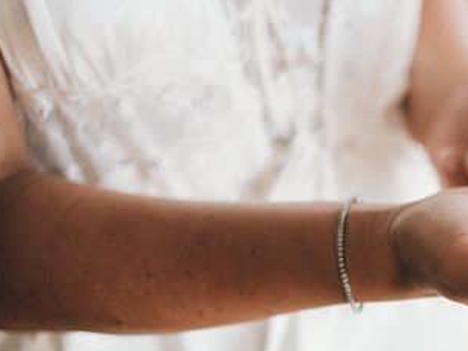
How much distance separates the camera from the silver beaded bracelet, in millimetres? Spell it out. Six hundred five millimetres
